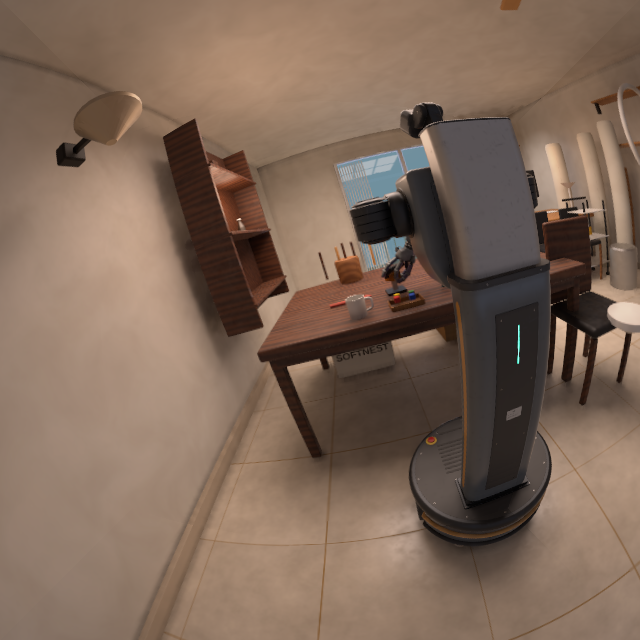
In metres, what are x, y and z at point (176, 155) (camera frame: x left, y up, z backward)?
(0.973, 1.115, -1.485)

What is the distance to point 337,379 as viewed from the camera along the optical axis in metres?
2.312

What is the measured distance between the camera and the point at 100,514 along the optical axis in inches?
26.04

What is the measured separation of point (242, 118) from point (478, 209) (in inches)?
117.76

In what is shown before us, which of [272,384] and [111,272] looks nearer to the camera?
[111,272]

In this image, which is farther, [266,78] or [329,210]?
[329,210]

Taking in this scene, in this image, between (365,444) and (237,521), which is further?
(365,444)

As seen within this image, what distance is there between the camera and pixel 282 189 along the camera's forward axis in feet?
15.125

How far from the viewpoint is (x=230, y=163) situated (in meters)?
2.393

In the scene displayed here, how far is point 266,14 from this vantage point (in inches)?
36.65

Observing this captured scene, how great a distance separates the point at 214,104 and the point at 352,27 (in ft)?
4.551

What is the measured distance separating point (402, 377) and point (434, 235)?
163.1 cm

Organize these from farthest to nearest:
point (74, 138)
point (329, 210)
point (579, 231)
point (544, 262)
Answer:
point (329, 210) > point (579, 231) > point (74, 138) > point (544, 262)

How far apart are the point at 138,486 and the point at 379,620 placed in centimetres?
114.3

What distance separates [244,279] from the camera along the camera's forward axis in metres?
1.752

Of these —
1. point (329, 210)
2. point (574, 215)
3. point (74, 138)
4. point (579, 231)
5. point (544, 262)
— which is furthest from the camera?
point (329, 210)

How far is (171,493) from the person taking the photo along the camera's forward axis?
109.5cm

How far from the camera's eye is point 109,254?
1.122 metres

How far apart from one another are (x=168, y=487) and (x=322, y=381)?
1525 millimetres

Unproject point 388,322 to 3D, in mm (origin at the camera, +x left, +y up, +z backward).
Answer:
(-294, -11, -1172)

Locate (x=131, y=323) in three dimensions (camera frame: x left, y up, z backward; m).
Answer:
(0.974, -0.018, -1.213)

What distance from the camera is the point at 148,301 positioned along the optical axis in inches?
54.38

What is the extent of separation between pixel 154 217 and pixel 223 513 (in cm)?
188.0
